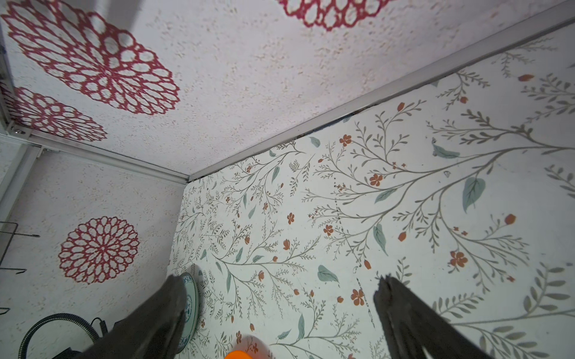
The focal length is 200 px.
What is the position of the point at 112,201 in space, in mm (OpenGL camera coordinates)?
(-527, -76, -609)

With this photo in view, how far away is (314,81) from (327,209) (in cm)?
19.0

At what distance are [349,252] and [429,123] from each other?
0.563 feet

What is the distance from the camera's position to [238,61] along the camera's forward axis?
29.7 centimetres

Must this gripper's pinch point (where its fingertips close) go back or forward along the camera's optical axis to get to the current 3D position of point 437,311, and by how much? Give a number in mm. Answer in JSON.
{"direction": "forward", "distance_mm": 91}

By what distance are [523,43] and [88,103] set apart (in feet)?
2.163

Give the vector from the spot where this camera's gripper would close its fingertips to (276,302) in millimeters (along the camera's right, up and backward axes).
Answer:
(-13, -135, -216)

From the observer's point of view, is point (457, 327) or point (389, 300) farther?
point (457, 327)

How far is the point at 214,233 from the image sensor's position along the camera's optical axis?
48.9 centimetres

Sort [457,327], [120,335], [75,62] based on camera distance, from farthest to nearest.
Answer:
[75,62] → [457,327] → [120,335]

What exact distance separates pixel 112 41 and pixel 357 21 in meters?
0.326

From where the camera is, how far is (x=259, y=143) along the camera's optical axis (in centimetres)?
49.7

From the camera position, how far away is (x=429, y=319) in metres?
0.068

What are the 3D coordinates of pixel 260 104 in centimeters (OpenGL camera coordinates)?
(-4.7, 12.4, -37.9)

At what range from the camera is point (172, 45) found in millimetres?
277

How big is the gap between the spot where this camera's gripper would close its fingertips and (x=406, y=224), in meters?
0.184

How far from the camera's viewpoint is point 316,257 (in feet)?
0.935

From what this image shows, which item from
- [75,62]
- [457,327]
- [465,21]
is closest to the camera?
[457,327]

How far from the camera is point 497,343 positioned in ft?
0.518

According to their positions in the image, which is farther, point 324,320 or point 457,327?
point 324,320

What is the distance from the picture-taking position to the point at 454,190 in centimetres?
20.0

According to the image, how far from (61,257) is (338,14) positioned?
31.17 inches

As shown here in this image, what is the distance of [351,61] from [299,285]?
0.309m

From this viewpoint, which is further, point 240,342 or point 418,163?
point 240,342

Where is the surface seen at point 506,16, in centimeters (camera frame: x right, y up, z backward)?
(23.2, 15.6, -21.0)

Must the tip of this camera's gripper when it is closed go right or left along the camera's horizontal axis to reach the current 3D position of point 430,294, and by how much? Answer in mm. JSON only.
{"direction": "right", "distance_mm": 140}

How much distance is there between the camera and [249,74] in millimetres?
318
